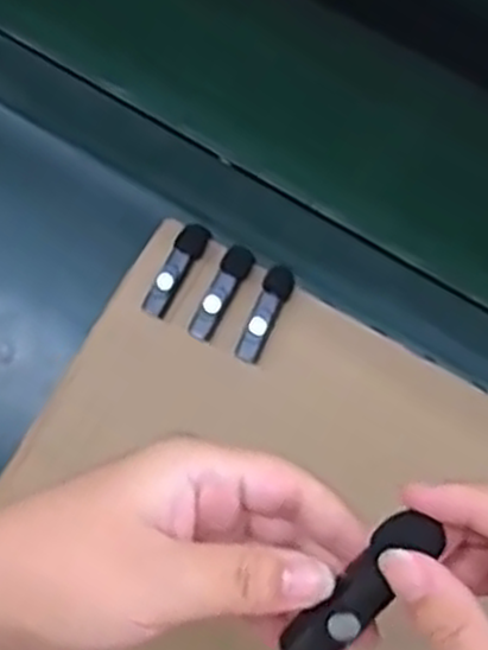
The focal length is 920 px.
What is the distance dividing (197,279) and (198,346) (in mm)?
45

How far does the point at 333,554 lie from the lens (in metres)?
0.307

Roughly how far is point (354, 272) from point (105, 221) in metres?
0.194

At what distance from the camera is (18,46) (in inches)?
28.35

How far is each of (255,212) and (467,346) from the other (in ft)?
0.614

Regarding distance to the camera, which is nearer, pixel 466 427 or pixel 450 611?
pixel 450 611

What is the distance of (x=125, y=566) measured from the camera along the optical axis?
28.4 cm

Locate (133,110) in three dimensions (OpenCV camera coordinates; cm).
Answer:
(-8.7, -16.8, 71.1)

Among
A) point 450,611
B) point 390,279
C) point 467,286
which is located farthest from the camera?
point 467,286

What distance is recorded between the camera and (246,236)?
0.699 m

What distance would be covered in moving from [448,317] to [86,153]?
0.304 meters

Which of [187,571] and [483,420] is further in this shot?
[483,420]

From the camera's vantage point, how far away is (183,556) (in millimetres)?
285

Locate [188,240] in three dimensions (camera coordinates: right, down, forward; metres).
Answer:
(-0.037, -0.056, 0.599)

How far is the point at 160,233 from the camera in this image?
606 mm

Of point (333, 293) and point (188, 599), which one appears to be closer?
point (188, 599)

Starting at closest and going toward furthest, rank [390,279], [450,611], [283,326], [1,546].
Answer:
[450,611]
[1,546]
[283,326]
[390,279]

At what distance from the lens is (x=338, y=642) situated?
290 mm

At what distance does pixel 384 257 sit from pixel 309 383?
146 millimetres

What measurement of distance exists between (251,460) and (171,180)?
435mm

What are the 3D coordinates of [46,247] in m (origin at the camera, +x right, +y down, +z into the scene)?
(-0.150, -0.059, 0.693)

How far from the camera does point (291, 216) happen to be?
70.0 centimetres

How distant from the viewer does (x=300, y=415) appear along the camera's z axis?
597mm
